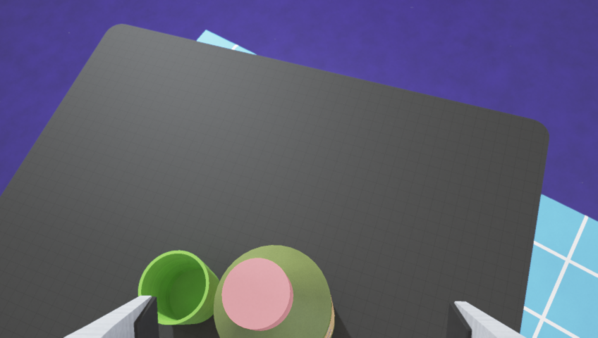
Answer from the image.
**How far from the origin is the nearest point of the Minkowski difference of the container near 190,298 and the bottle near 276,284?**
About 23 mm

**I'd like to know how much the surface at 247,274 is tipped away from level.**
About 0°

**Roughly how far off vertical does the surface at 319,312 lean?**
About 32°

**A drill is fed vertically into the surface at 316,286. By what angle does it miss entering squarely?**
About 58°

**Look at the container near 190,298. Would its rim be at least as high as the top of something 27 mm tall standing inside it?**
Yes

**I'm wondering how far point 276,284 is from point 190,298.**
About 171 mm

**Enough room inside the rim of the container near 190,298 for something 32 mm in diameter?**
Yes

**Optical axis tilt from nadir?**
About 24°

